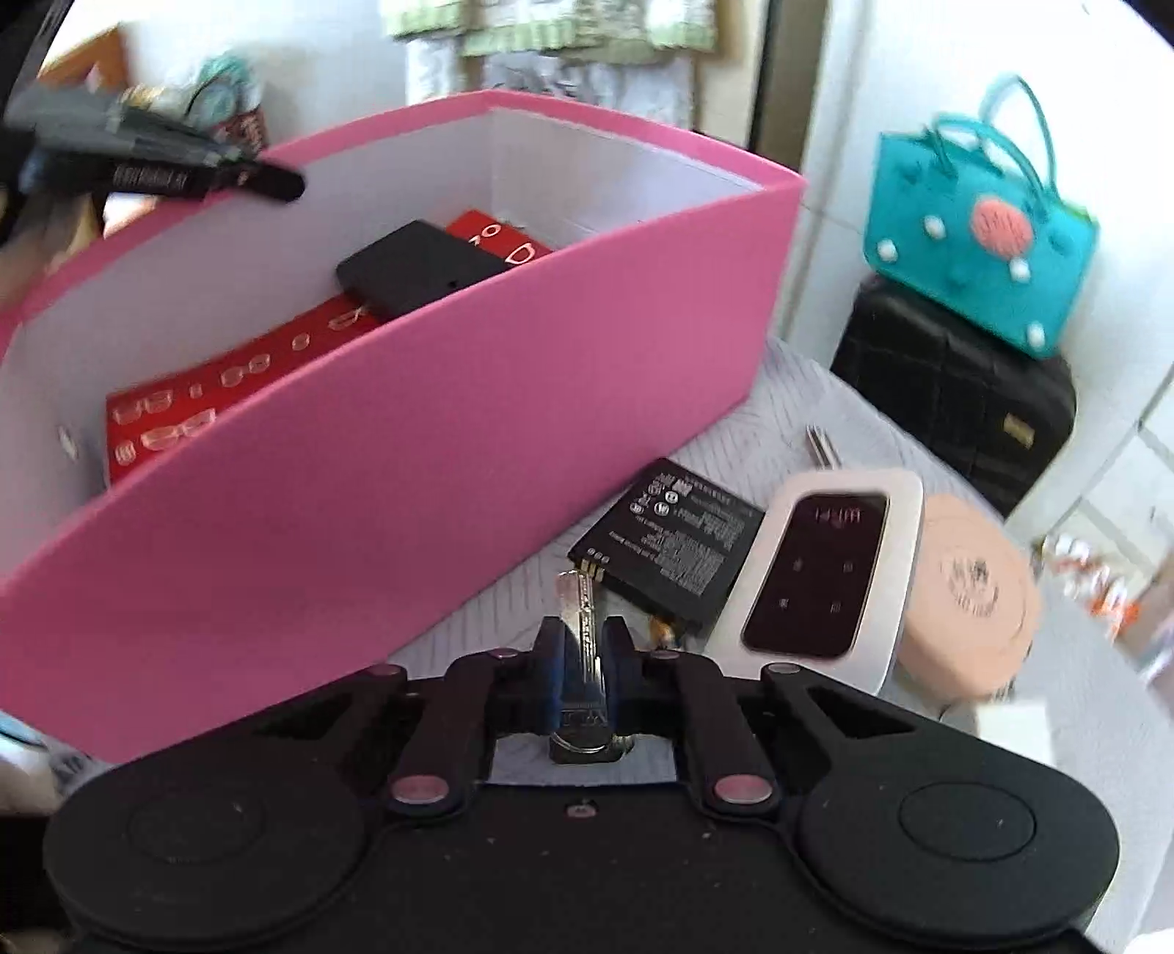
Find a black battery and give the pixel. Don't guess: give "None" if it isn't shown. (672, 542)
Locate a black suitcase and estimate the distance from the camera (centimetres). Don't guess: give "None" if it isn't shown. (953, 397), 59.9 cm
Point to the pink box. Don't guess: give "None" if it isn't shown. (411, 470)
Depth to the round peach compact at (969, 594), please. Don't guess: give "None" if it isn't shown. 15.8 cm
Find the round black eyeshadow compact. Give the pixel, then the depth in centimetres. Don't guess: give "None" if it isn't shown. None
